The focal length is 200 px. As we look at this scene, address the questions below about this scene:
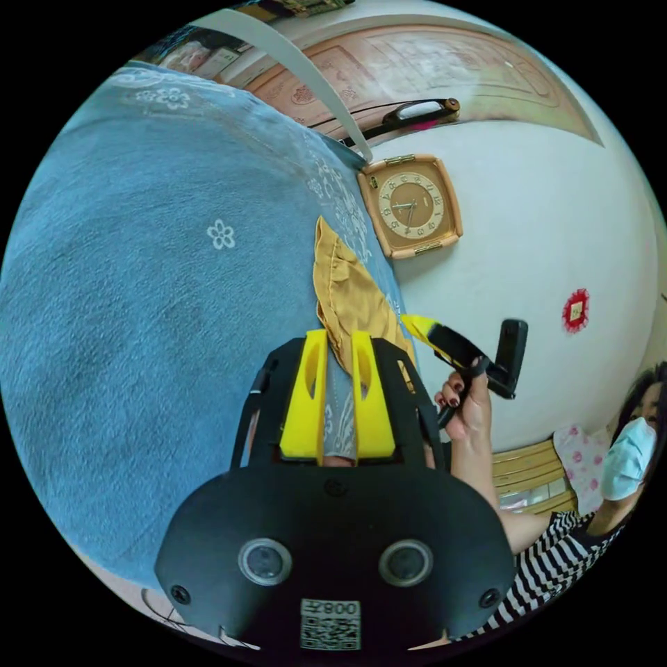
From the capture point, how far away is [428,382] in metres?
1.089

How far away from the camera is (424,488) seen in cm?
4.4

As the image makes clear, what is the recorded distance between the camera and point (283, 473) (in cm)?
4.9

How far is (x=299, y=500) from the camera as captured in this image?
43mm
